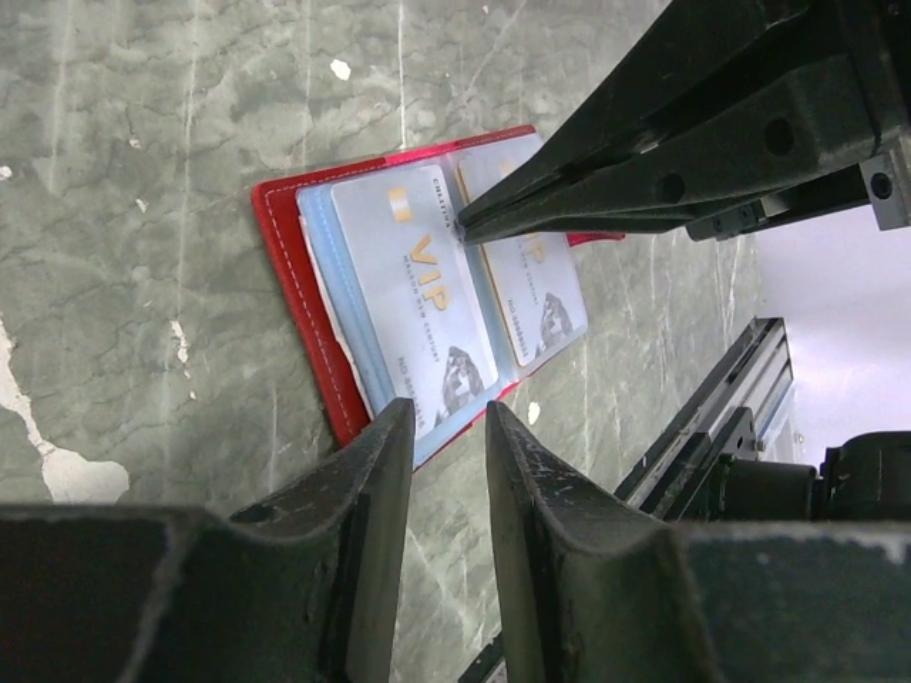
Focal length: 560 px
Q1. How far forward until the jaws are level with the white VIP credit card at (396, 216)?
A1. 70 millimetres.

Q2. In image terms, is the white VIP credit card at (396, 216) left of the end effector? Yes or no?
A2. Yes.

